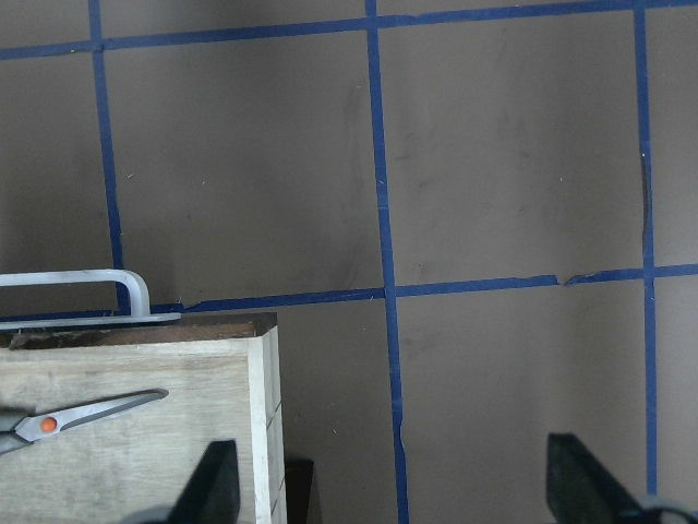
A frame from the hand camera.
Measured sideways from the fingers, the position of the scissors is 0.239 m left.
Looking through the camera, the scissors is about 0.346 m away.
